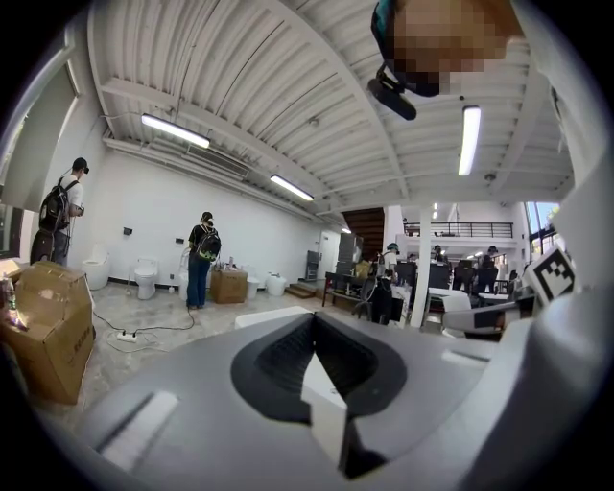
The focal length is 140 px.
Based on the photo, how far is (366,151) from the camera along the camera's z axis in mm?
1937

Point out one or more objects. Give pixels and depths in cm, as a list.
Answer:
- backpack (208, 242): 178.1 cm

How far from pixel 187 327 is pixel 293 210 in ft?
11.718

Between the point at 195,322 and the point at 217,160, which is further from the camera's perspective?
the point at 217,160

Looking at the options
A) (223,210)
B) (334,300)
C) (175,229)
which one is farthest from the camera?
(334,300)

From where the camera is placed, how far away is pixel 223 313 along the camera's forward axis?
1979mm

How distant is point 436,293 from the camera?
195.1 cm

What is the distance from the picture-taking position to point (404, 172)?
7.114 feet

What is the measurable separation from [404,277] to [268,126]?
3724 mm

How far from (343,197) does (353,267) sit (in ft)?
5.962

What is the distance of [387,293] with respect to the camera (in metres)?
2.090

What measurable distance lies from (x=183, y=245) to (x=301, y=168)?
284.4 cm

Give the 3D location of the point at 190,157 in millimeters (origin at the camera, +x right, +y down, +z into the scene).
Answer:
(-2174, -1596, 1960)

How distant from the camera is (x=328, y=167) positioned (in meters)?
2.519

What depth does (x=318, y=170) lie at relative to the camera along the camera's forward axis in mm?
2650

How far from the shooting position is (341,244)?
12.890 feet

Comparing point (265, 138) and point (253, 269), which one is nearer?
point (265, 138)

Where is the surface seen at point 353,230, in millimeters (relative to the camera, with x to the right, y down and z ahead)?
(1415, -453, 4505)
